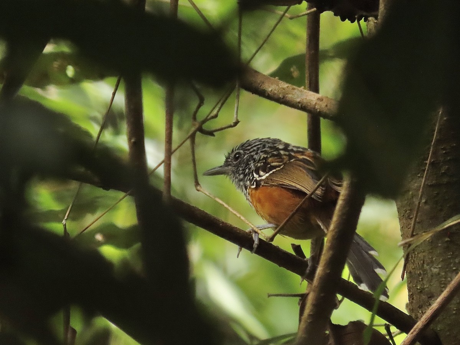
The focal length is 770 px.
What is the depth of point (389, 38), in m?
0.25
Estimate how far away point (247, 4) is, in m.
0.26
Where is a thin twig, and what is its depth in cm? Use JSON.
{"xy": [421, 191], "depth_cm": 45.9}
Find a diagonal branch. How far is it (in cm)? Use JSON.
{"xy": [288, 94], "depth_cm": 47.5}
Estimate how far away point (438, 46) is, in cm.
25.2
